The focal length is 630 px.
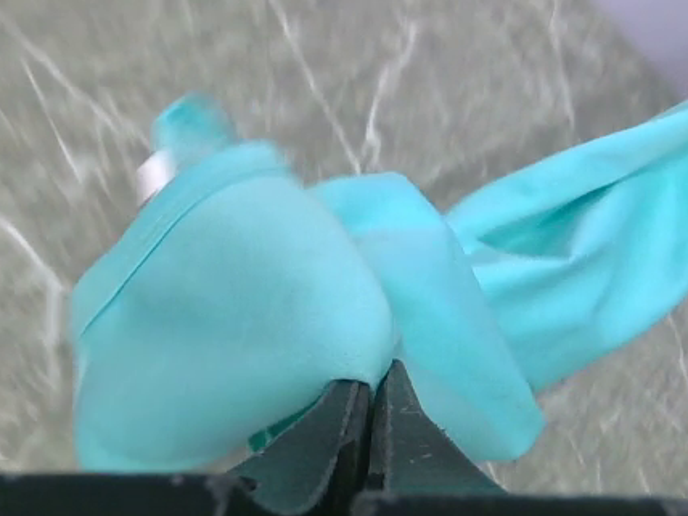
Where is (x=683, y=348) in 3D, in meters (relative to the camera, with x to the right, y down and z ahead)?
(0.304, 0.080, 0.531)

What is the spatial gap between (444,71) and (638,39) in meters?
0.280

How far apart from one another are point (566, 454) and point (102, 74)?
443mm

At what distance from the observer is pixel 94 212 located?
433 mm

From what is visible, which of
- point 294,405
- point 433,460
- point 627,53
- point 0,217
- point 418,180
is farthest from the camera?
point 627,53

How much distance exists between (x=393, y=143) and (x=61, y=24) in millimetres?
261

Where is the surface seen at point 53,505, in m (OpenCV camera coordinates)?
(-0.015, 0.013, 0.034)

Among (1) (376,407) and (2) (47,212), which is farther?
(2) (47,212)

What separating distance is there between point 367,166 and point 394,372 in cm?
39.4

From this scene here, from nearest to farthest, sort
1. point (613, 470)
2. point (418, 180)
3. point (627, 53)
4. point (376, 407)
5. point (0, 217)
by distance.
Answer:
point (376, 407), point (0, 217), point (613, 470), point (418, 180), point (627, 53)

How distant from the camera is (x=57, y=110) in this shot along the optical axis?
458 mm

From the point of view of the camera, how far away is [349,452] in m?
0.089

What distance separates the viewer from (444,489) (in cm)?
7.3

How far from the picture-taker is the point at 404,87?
0.562m

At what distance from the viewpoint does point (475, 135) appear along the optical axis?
1.848ft

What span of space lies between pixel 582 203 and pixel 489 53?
1.083 ft

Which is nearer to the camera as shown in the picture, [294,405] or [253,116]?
[294,405]

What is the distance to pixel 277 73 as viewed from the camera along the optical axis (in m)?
0.528

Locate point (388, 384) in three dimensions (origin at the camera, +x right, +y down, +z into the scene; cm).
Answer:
(0.9, 2.5, 12.1)

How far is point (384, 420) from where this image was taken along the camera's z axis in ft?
0.336

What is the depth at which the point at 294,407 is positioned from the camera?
15.1 cm

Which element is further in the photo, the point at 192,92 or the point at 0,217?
the point at 192,92

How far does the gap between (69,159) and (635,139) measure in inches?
14.15
